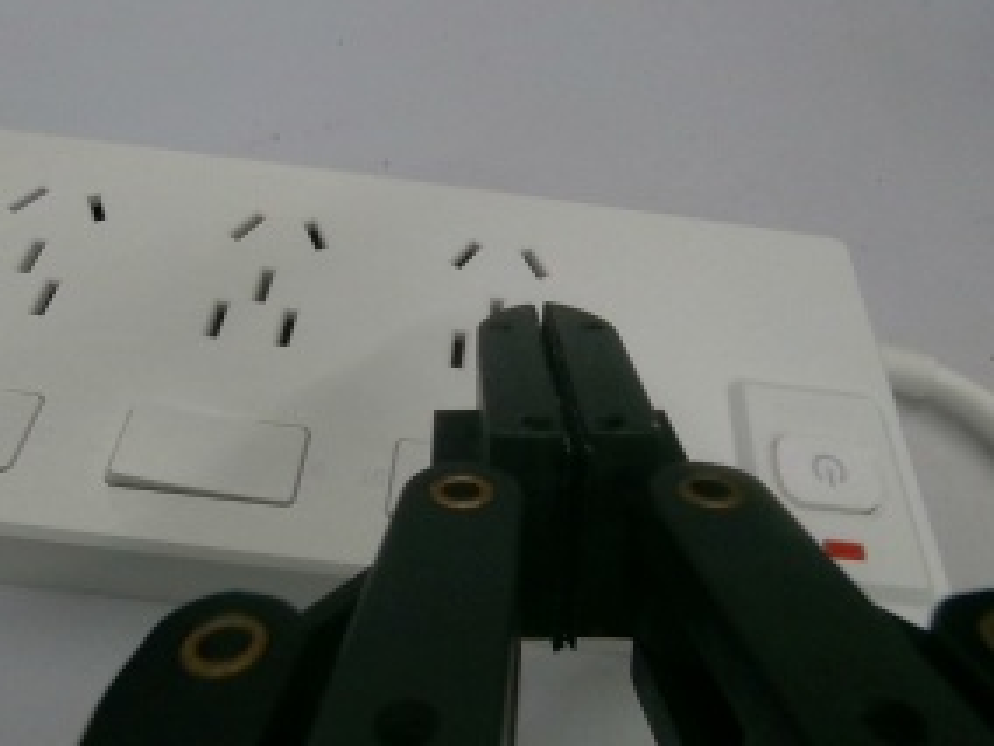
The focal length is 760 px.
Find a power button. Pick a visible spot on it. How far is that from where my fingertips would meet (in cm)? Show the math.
Where the fingertips would meet: pixel (527, 376), depth ≈ 11.4 cm
Power button: pixel (824, 467), depth ≈ 13.0 cm
Forward = object depth - fingertip depth = 13.0 - 11.4 = 1.6 cm
Right of the fingertips ≈ 5.2 cm
Down from the fingertips ≈ 1.7 cm
Total distance = √(forward² + right² + down²) = √(1.6² + 5.2² + 1.7²) = 5.7 cm
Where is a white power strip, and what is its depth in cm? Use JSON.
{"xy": [99, 355], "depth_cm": 13.0}
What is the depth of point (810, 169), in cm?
21.7
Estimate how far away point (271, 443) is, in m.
0.123
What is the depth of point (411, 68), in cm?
22.8
